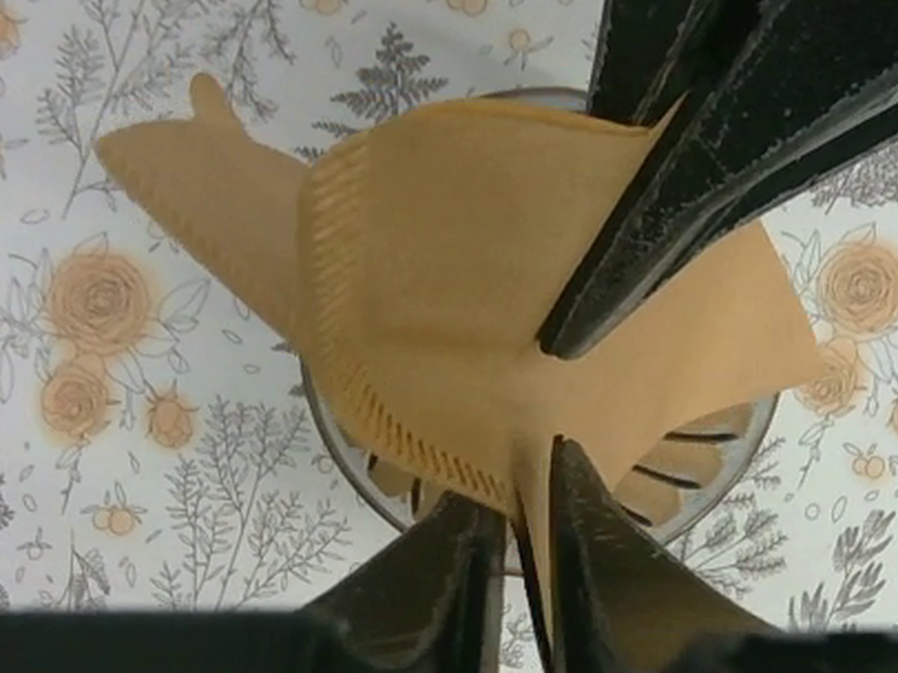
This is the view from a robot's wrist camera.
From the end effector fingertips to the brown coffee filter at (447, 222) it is 6.2 cm.
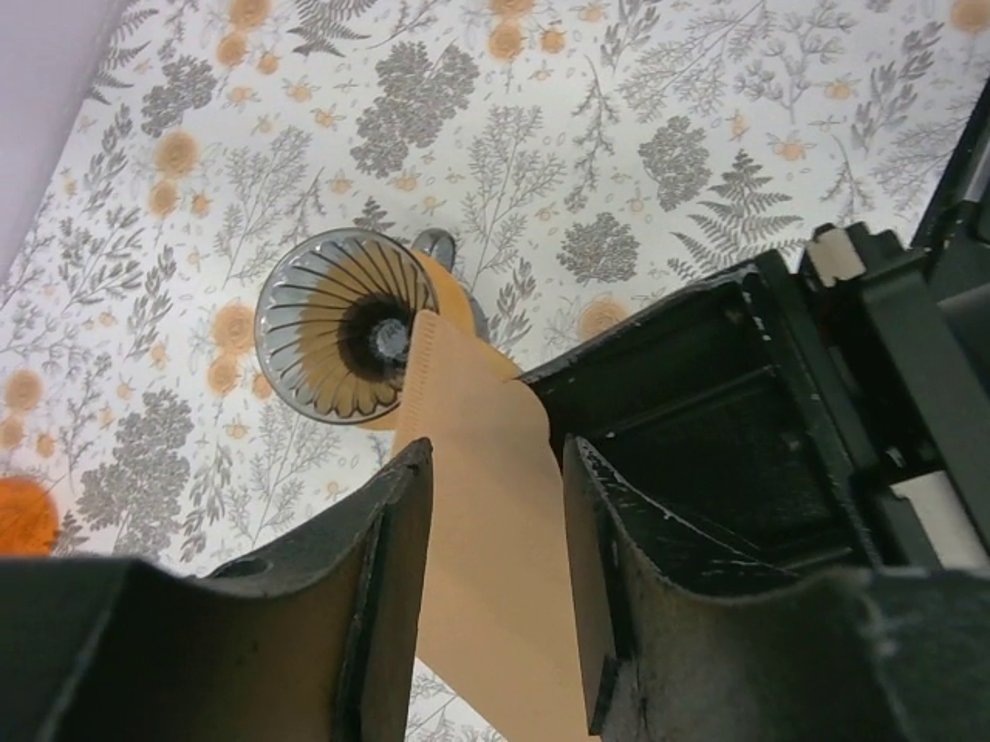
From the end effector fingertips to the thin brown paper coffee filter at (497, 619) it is 5.6 cm.
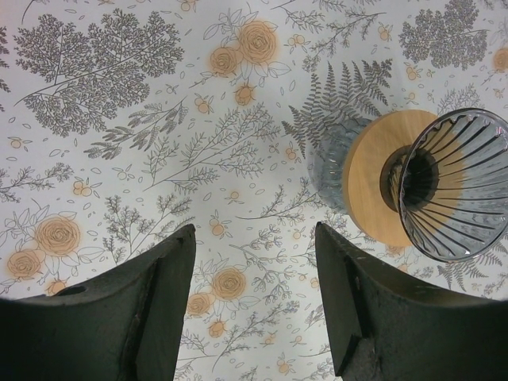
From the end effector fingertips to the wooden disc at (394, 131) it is 17.4 cm.
